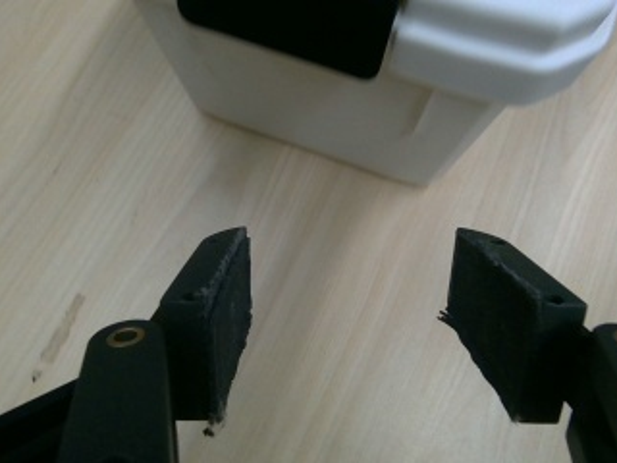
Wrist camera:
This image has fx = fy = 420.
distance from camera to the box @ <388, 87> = 15cm
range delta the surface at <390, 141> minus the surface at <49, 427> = 13cm
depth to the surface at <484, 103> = 14cm
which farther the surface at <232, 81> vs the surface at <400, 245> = the surface at <400, 245>
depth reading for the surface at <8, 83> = 27cm
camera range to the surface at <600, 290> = 23cm
